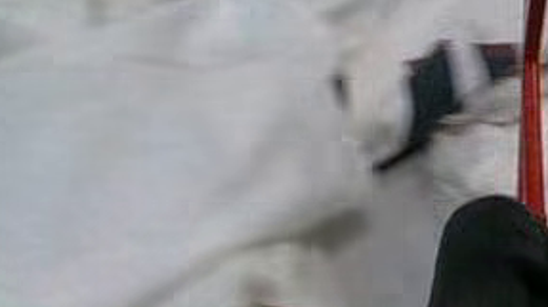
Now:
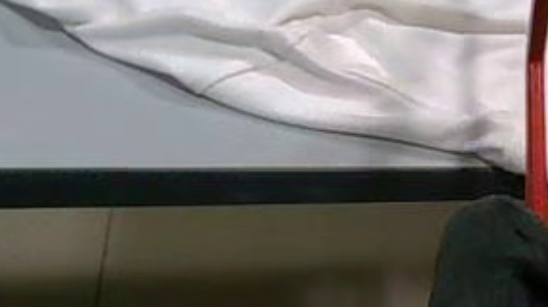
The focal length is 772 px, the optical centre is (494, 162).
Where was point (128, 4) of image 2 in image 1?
out of view
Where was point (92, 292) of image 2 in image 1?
out of view
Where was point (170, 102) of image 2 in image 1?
out of view
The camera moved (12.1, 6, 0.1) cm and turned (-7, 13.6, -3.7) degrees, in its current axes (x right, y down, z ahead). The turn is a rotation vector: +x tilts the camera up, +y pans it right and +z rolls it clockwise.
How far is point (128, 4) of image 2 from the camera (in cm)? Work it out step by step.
Same point in image 1: out of view, so can't triangulate
Depth: about 28.3 cm
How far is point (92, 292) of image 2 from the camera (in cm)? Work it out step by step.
Same point in image 1: out of view, so can't triangulate
Depth: about 98.2 cm
